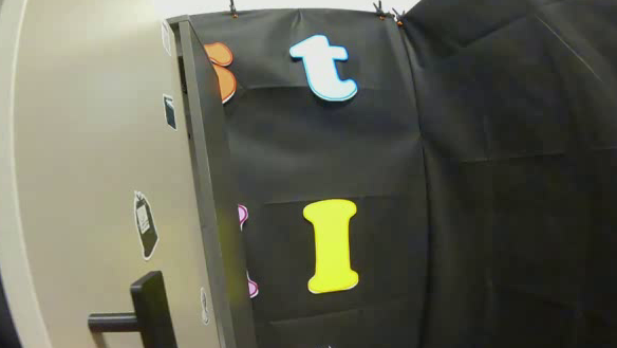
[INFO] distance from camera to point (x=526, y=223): 670 mm.
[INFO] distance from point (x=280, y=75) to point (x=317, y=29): 247 mm.
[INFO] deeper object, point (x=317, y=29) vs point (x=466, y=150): Point (x=317, y=29).
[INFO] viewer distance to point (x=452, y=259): 888 mm.
